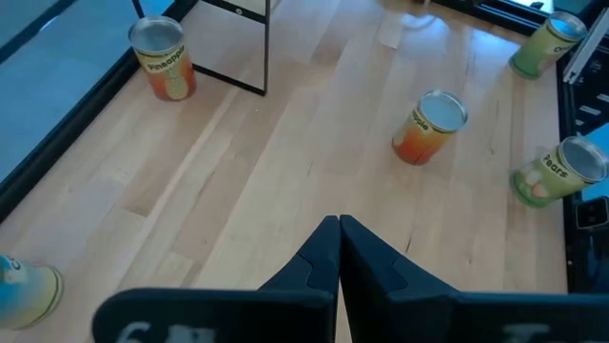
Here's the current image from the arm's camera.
The along-axis distance from the fingertips to the orange can seen at (436,119) works out to 305 mm.
To line the gripper up with the orange can seen at (436,119), it needs to move 157 mm right.
